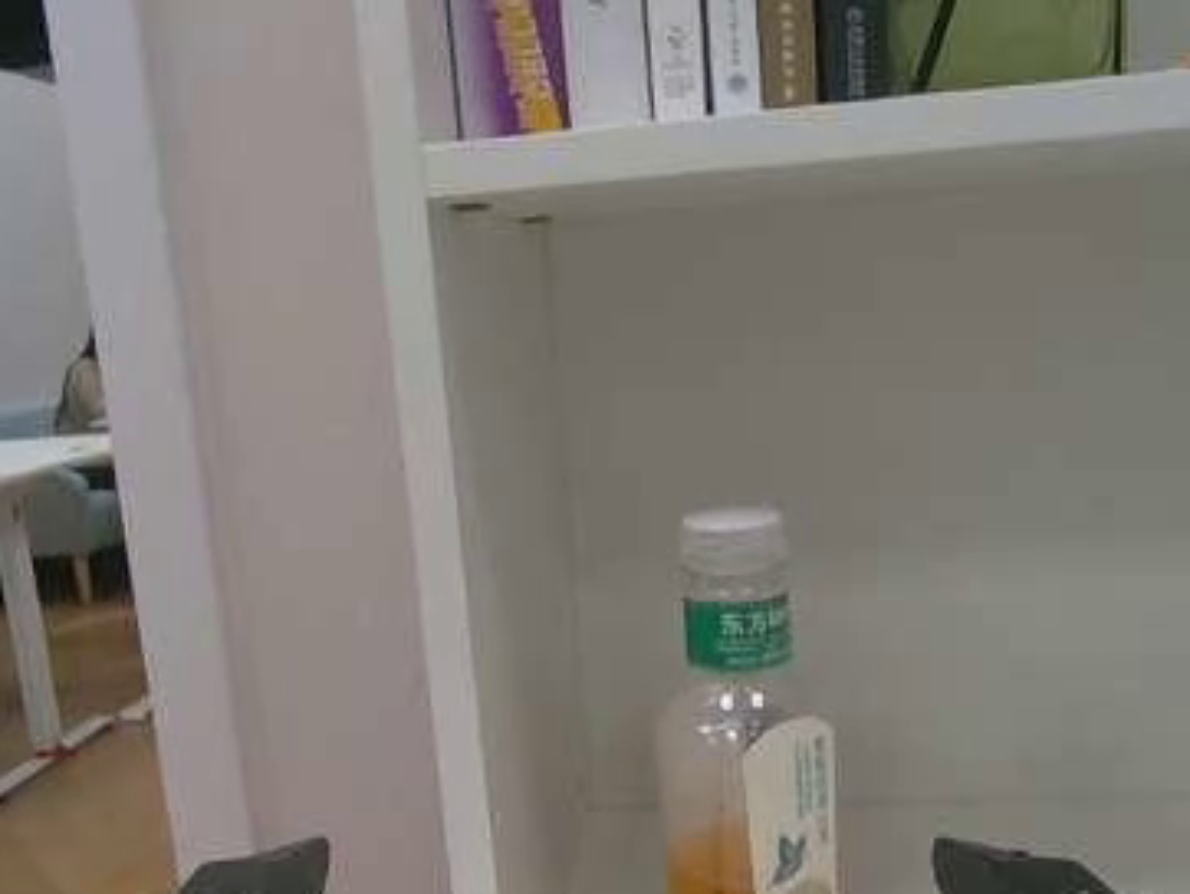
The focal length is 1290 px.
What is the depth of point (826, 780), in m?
0.499
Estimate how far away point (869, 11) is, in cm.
45.8
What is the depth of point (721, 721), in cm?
49.0
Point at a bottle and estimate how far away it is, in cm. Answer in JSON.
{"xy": [741, 754], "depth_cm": 48.5}
